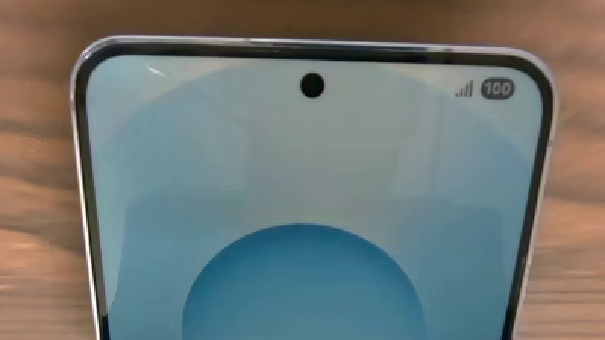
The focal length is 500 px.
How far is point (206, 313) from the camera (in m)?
0.082
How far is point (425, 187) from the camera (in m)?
0.076
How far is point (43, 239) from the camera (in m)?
0.114
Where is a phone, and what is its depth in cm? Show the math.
Location: (313, 172)
Edge pixels: (90, 273), (525, 273)
Size in pixels = 525 − 90 = 435 px
Physical size ≈ 7.1 cm
Depth = focal length × physical size / size in pixels = 500 × 7.1 / 435 = 8.2 cm
